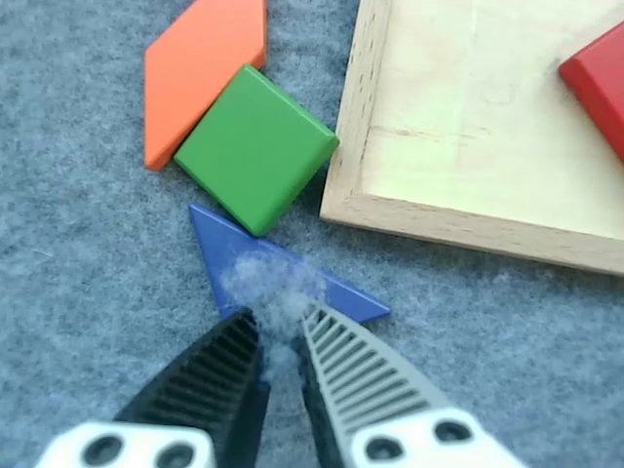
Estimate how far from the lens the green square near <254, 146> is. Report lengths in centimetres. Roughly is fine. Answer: 12 cm.
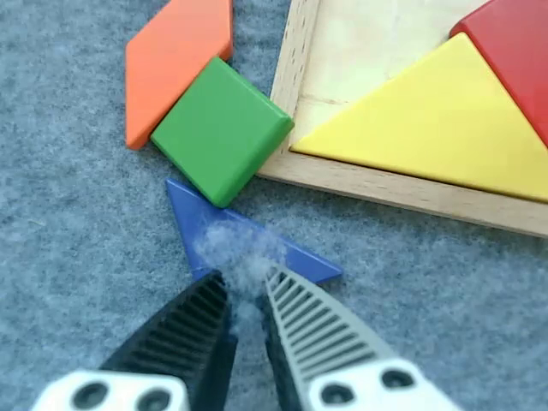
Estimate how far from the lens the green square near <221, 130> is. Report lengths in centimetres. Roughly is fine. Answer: 12 cm.
